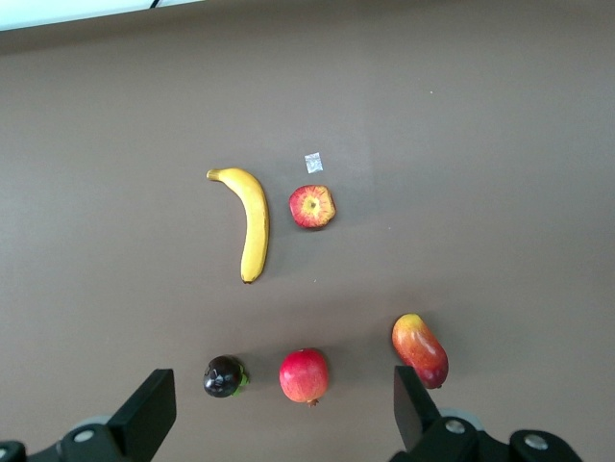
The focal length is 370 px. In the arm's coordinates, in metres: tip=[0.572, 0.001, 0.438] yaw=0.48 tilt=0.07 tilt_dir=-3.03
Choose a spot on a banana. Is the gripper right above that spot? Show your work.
Banana: at (240, 182)
Going straight down, the gripper lands at: (322, 256)
Offset right in the image ≈ -0.123 m
Offset up in the image ≈ 0.119 m
Image right, in the arm's axes = (cos(yaw), sin(yaw)) = (cos(0.48), sin(0.48)) = (0.887, 0.462)
Image up, in the arm's axes = (-sin(yaw), cos(yaw)) = (-0.462, 0.887)
Move = offset right * image right + offset up * image up = -0.123 * (0.887, 0.462) + 0.119 * (-0.462, 0.887) = (-0.164, 0.049) m
New position = tip + move = (0.572, 0.001) + (-0.164, 0.049) = (0.408, 0.050) m
Length of the move = sqrt((-0.164)^2 + 0.049^2) = 0.171 m
Lined up (within 0.02 m)? 0.171 >= 0.02, so no
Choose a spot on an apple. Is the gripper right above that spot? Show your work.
Apple: at (312, 207)
Going straight down, the gripper lands at: (322, 256)
Offset right in the image ≈ -0.010 m
Offset up in the image ≈ 0.078 m
Image right, in the arm's axes = (cos(yaw), sin(yaw)) = (cos(0.48), sin(0.48)) = (0.887, 0.462)
Image up, in the arm's axes = (-sin(yaw), cos(yaw)) = (-0.462, 0.887)
Move = offset right * image right + offset up * image up = -0.010 * (0.887, 0.462) + 0.078 * (-0.462, 0.887) = (-0.045, 0.065) m
New position = tip + move = (0.572, 0.001) + (-0.045, 0.065) = (0.527, 0.066) m
Length of the move = sqrt((-0.045)^2 + 0.065^2) = 0.079 m
Lined up (within 0.02 m)? 0.079 >= 0.02, so no
